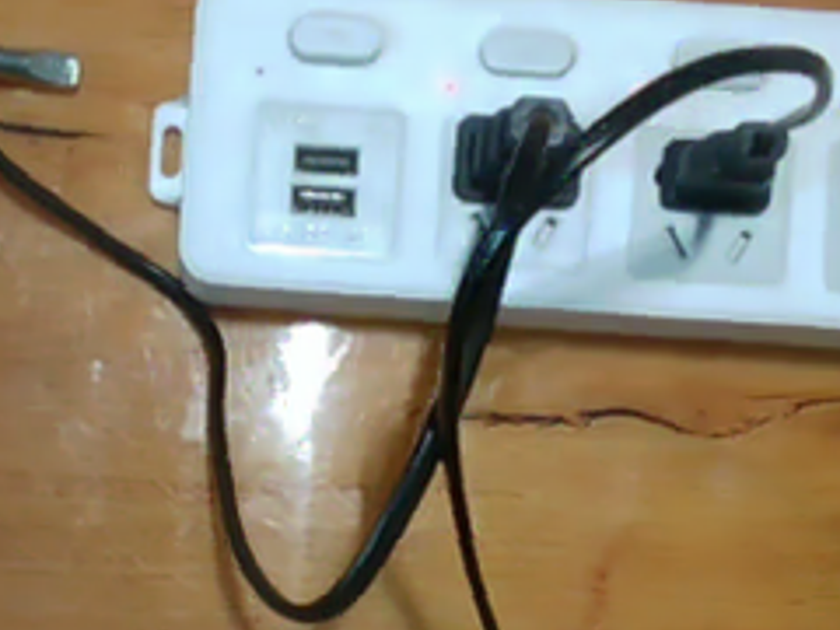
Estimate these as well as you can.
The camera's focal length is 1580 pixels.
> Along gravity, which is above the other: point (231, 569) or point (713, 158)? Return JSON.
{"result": "point (713, 158)"}
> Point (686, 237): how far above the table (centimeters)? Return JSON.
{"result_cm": 3.0}
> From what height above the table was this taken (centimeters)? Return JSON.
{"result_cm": 37.1}
